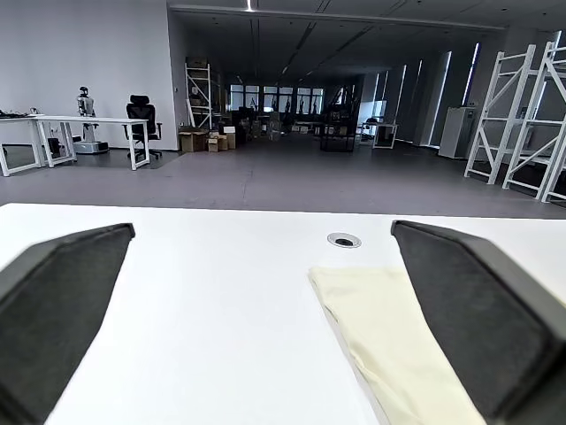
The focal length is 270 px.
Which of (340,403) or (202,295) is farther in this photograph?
(202,295)

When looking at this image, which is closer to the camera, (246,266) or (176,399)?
(176,399)

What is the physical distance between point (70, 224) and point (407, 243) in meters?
0.60

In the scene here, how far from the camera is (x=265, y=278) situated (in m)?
0.38

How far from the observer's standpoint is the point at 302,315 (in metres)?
0.31

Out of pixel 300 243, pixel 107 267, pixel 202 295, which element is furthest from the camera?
pixel 300 243

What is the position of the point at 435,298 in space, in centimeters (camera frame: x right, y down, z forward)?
(4.3, 2.1, 7.5)

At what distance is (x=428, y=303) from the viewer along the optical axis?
79 millimetres

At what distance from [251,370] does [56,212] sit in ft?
1.84

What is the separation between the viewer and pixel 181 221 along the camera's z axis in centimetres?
54.1

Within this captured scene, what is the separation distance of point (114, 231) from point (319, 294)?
298 millimetres

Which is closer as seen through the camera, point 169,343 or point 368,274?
point 169,343

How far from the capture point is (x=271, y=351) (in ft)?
0.85

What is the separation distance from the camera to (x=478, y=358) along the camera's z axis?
0.06 meters

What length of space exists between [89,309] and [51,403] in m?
0.02

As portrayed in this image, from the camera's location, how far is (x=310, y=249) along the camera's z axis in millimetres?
472

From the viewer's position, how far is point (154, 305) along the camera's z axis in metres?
0.31

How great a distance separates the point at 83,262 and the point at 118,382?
0.21 m

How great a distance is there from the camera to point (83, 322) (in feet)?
0.23

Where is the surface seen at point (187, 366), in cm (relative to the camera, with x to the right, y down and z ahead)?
(-8.6, 12.6, 24.0)

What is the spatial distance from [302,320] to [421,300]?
0.24 meters

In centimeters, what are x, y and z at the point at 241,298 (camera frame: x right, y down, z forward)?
(-5.2, 9.2, 33.4)

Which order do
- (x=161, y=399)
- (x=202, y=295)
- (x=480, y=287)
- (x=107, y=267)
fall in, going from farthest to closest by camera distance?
(x=202, y=295) > (x=161, y=399) > (x=107, y=267) > (x=480, y=287)
